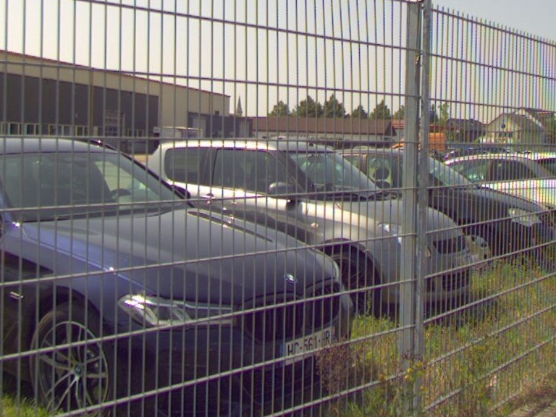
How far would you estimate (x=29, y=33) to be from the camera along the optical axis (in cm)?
194

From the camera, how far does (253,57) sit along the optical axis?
253 centimetres

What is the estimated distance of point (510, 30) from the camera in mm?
3881

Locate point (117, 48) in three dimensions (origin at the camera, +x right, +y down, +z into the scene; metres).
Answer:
(-0.49, -0.47, 2.15)

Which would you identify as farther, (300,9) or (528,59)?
(528,59)

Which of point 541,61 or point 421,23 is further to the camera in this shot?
point 541,61

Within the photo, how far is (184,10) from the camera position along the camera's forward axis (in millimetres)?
2309

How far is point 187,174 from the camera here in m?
2.41

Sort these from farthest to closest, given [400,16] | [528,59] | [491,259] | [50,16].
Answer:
[491,259], [528,59], [400,16], [50,16]

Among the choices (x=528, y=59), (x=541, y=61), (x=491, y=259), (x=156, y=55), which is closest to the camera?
(x=156, y=55)

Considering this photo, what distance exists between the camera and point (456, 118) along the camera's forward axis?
3.51 metres

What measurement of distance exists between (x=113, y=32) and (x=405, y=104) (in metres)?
1.45

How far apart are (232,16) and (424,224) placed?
408cm

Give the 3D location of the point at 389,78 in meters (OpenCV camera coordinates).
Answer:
(0.48, -0.54, 3.09)

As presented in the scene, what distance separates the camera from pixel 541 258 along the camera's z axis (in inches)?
336

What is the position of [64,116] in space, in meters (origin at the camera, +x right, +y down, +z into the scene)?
(-20.06, -8.31, 66.03)

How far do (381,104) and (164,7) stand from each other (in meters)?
1.13

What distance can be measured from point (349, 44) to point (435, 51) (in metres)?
0.57

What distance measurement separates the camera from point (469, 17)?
11.2ft

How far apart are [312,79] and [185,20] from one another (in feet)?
1.92

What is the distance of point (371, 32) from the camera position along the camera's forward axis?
3000 millimetres

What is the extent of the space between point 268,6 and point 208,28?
1.14ft

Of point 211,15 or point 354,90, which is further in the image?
point 354,90
